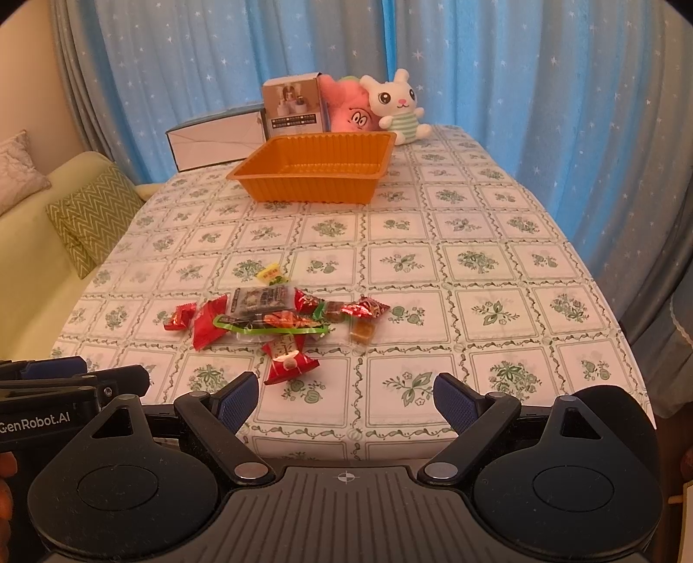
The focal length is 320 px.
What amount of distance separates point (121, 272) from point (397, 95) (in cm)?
67.7

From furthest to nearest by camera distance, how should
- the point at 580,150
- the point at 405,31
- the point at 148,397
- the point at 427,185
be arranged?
the point at 580,150 > the point at 405,31 > the point at 427,185 > the point at 148,397

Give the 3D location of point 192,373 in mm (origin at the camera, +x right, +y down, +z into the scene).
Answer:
(-167, 81, 319)

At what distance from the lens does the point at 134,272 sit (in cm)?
46.2

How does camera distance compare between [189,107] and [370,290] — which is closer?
[370,290]

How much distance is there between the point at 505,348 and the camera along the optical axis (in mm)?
301

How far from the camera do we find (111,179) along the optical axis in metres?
1.091

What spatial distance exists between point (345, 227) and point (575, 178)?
89.4 cm

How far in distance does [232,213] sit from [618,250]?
1292mm

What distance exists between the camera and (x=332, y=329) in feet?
1.135

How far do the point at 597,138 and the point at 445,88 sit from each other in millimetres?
528

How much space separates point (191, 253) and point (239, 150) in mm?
390

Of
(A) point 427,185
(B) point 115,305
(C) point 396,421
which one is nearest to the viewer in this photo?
(C) point 396,421

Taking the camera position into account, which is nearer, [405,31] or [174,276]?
[174,276]

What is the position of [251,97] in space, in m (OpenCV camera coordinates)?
(-0.333, -0.711, 0.947)

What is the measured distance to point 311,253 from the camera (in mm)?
441

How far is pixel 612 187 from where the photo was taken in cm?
79.9

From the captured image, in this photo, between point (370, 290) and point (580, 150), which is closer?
point (370, 290)

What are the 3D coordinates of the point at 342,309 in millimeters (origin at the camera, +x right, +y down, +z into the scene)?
(-3, 10, 330)

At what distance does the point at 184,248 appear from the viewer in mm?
490

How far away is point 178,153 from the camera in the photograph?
718 mm

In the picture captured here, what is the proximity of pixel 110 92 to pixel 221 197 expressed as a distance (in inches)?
47.47

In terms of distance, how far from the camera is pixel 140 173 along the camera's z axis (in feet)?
4.327
